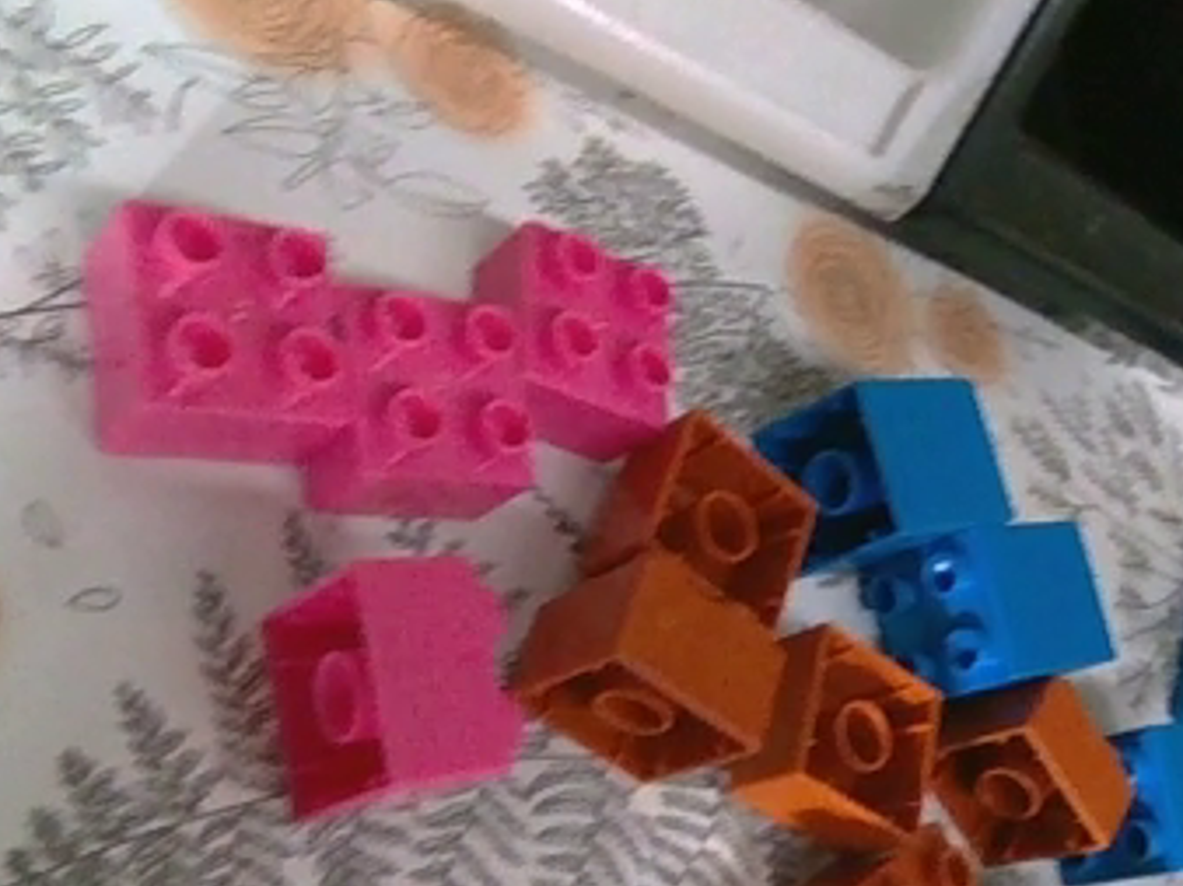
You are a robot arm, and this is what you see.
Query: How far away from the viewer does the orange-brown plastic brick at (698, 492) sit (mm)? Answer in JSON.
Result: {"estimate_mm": 252}
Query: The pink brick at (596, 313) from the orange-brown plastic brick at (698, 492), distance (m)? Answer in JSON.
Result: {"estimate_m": 0.037}
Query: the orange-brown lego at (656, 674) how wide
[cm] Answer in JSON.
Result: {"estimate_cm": 4.1}
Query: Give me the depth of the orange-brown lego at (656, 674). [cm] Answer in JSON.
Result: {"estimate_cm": 20.9}
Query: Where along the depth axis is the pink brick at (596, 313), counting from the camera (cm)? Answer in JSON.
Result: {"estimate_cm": 24.0}
